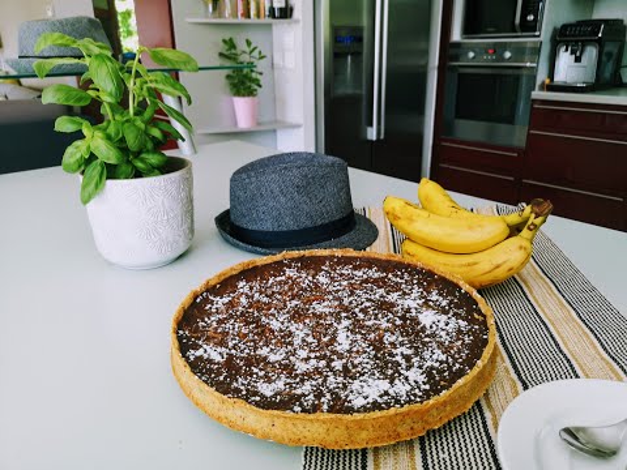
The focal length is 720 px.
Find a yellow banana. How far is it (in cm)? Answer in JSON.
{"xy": [486, 259], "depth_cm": 81.8}
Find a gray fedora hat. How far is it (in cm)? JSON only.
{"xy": [293, 206], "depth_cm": 91.5}
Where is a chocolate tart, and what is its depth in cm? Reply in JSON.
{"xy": [333, 349], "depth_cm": 68.8}
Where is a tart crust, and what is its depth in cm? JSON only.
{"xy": [336, 422], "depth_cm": 59.7}
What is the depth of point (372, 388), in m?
0.64
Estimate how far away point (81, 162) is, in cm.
85.2
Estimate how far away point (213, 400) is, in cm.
63.4
